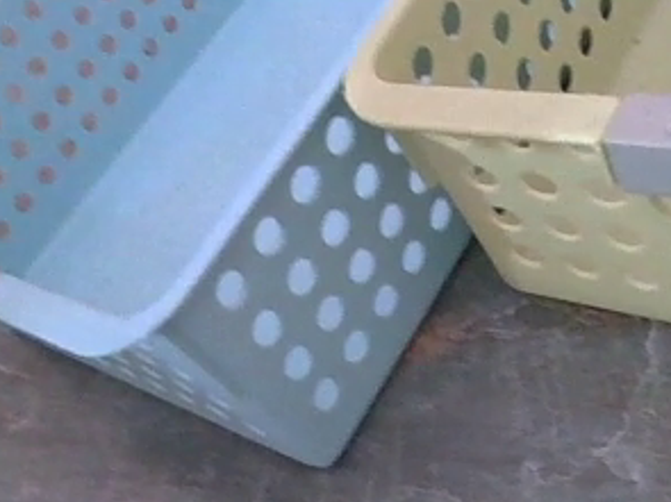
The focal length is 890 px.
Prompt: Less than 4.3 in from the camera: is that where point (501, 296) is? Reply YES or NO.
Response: NO

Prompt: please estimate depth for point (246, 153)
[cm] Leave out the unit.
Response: 34.6

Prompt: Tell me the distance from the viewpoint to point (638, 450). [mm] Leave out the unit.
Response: 199

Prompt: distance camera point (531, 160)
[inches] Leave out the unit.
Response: 7.0

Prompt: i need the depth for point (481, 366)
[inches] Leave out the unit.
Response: 9.2

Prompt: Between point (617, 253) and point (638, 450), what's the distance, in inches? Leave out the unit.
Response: 1.8

